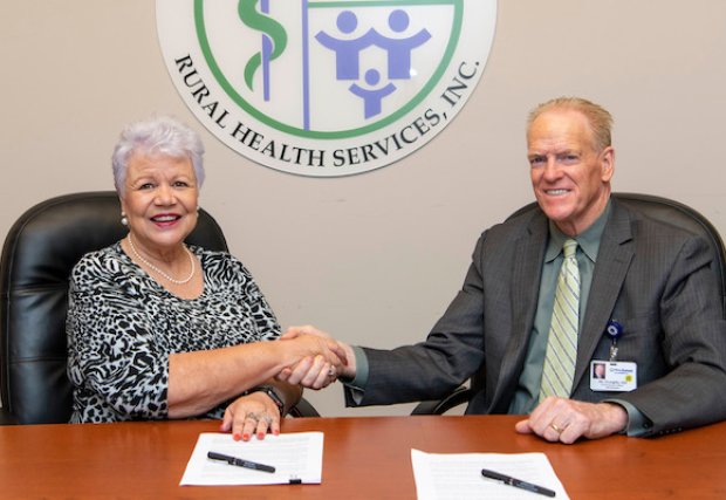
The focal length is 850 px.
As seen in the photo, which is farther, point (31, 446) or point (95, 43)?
point (95, 43)

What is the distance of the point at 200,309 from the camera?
7.97ft

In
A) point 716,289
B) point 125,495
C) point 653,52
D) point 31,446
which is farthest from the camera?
point 653,52

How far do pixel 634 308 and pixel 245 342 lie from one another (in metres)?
1.09

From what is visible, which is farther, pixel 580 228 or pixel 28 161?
pixel 28 161

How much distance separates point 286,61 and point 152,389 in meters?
1.65

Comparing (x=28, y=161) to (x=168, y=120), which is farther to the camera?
(x=28, y=161)

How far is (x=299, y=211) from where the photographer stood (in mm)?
3412

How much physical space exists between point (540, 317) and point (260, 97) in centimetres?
149

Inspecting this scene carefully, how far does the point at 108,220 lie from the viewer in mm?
2619

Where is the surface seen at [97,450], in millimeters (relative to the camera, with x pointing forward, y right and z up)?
(1832, -572, -432)

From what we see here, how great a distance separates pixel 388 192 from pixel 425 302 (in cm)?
48

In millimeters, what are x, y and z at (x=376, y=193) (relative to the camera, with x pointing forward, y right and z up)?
(3395, 54, 225)

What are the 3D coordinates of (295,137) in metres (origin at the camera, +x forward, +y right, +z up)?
(3.35, -0.27, 0.44)

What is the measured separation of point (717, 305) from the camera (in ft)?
7.43

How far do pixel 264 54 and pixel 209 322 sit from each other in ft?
4.38

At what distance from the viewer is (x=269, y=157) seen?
3365mm

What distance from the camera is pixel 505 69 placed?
130 inches

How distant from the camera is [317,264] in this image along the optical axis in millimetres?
3459

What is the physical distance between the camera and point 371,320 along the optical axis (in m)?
3.50

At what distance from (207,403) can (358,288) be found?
1383 millimetres

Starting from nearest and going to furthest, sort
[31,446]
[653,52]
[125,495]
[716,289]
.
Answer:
1. [125,495]
2. [31,446]
3. [716,289]
4. [653,52]

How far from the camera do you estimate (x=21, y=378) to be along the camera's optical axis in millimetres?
2447
